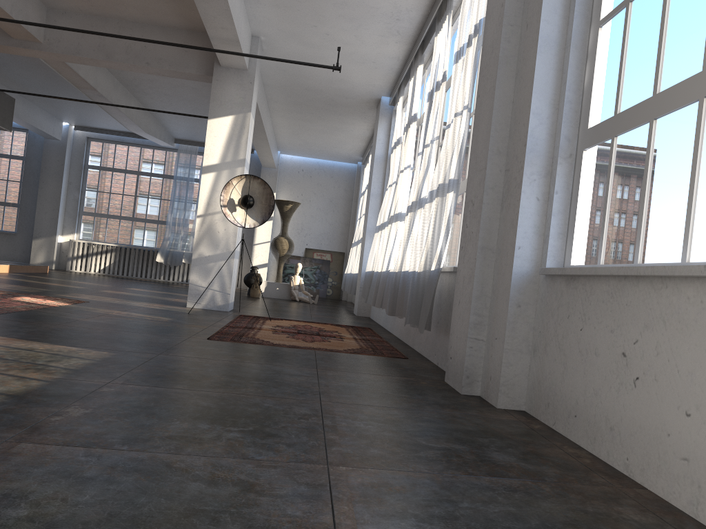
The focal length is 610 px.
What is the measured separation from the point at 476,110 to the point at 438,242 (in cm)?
129

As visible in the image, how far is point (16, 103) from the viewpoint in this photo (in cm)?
1380

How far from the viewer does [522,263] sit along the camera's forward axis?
12.0 feet

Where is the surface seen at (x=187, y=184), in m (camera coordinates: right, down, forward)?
(-5.38, -2.61, 17.11)

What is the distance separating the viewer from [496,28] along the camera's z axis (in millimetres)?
4158

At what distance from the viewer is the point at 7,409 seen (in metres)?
2.46

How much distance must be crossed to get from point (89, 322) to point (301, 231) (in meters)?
12.2

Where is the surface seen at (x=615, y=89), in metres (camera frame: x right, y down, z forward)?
(1.25, -1.00, 3.24)

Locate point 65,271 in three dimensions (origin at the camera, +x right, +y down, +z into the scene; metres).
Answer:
(-8.17, -0.16, 15.93)

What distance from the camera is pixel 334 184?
58.4 ft

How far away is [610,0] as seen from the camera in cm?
341

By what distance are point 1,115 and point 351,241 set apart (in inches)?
354

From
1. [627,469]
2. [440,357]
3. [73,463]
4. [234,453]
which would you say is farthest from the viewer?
[440,357]

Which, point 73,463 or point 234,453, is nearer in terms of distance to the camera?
point 73,463

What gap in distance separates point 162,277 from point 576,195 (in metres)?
15.2

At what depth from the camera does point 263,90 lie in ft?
36.5

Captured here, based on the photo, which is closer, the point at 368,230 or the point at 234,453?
the point at 234,453

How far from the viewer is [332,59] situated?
9347 millimetres

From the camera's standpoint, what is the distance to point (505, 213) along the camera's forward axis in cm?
392

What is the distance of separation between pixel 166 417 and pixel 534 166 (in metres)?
2.48

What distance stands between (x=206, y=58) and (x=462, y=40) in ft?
15.0

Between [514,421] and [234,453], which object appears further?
[514,421]

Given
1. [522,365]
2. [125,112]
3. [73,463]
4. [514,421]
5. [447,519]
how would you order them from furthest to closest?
1. [125,112]
2. [522,365]
3. [514,421]
4. [73,463]
5. [447,519]
